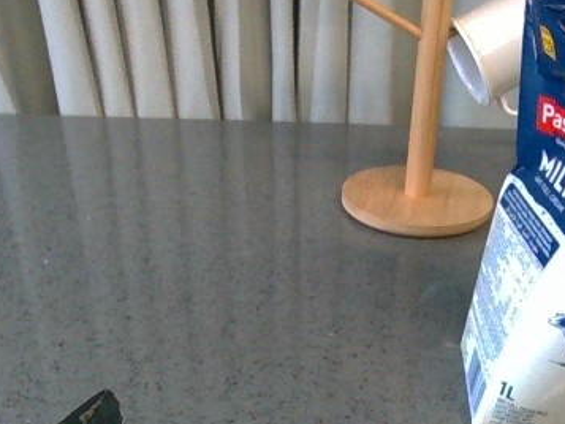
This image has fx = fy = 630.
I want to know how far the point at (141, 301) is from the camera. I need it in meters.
0.403 meters
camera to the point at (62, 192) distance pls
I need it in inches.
22.1 inches
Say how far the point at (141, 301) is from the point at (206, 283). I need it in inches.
1.8 inches
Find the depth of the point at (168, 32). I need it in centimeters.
72.2 centimeters
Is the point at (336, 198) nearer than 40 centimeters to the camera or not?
No
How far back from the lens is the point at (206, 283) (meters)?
0.423 meters
